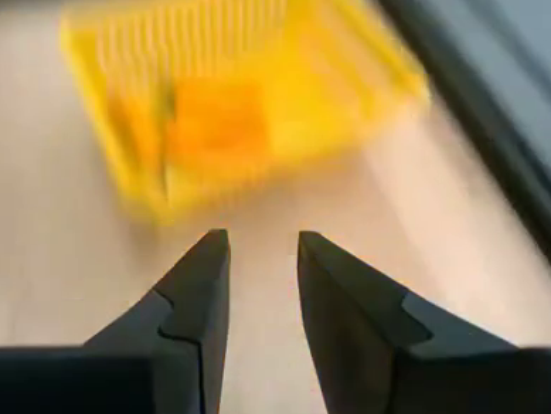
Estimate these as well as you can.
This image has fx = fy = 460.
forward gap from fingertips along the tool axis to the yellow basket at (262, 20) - 204 mm
